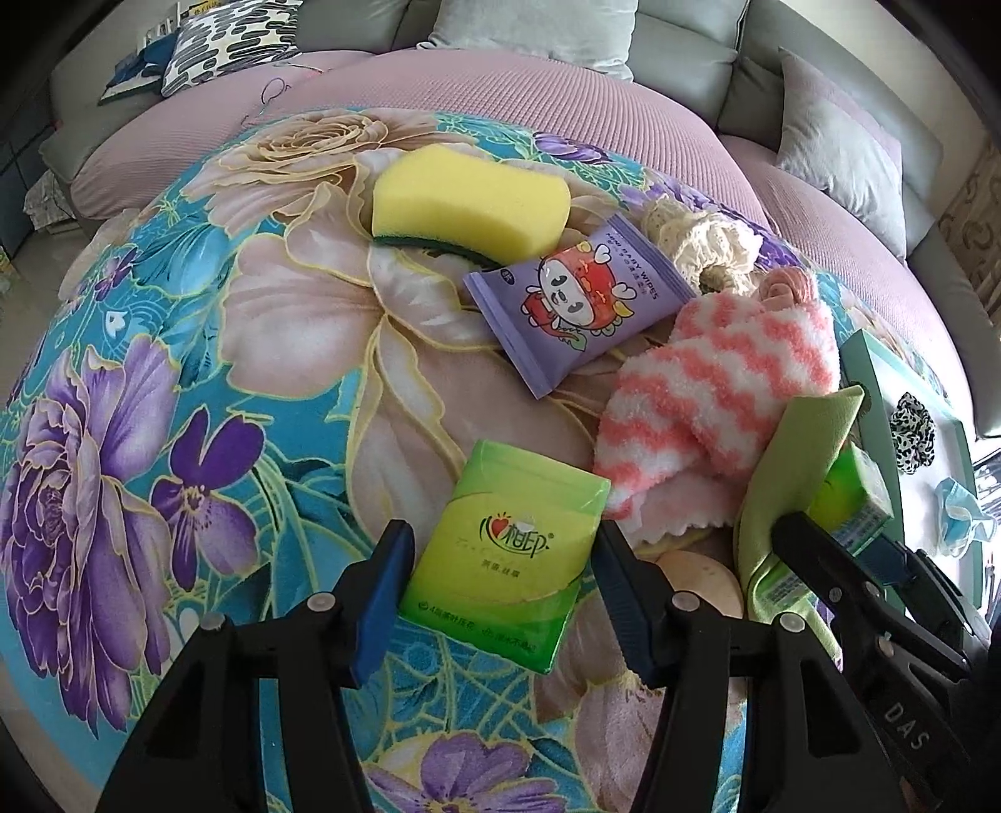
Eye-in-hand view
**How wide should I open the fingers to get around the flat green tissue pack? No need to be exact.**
4 cm.

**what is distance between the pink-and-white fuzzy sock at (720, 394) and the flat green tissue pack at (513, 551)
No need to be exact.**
9 cm.

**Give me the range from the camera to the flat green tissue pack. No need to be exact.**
10 cm.

